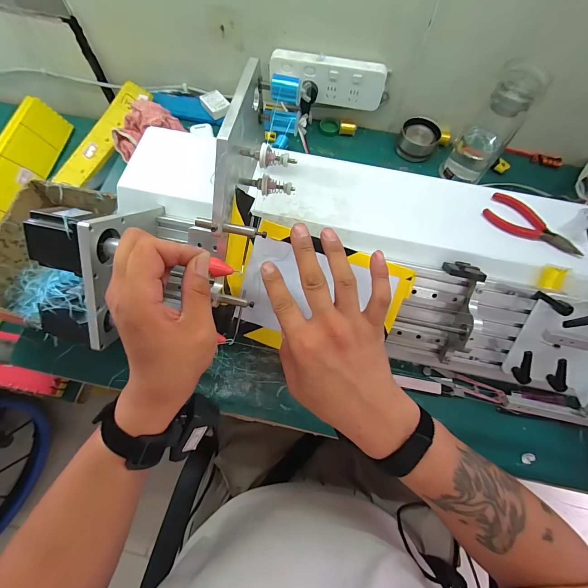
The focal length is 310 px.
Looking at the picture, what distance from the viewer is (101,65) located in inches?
26.03

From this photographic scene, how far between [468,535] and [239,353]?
0.330 m

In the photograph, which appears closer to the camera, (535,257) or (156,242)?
(156,242)

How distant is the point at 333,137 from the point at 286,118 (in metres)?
0.323

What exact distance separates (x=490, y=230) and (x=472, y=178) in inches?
9.79

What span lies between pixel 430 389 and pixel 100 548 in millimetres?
411

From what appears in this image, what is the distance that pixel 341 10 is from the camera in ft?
1.650

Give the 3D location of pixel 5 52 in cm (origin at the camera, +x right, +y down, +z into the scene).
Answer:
(-64.5, -53.9, 68.6)

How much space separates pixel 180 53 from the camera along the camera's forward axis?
602 mm

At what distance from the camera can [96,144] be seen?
2.077 feet

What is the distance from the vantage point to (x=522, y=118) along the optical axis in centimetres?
47.3

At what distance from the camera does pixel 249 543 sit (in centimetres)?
32.8

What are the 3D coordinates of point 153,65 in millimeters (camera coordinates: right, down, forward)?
(-294, -478, 643)

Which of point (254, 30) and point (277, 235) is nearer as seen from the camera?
point (277, 235)

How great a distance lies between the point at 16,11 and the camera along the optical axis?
1.889 ft

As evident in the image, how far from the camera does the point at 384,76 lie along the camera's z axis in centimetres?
53.6

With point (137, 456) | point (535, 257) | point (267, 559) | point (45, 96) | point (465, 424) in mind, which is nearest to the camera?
point (137, 456)

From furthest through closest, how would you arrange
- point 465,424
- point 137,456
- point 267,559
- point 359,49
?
1. point 359,49
2. point 465,424
3. point 267,559
4. point 137,456

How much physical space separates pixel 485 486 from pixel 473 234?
280 mm

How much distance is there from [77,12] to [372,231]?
705 millimetres

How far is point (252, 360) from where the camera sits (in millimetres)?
457

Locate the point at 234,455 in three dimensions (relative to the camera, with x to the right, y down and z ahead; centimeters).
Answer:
(-9.9, 27.0, 51.2)

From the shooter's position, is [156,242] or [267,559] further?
[267,559]
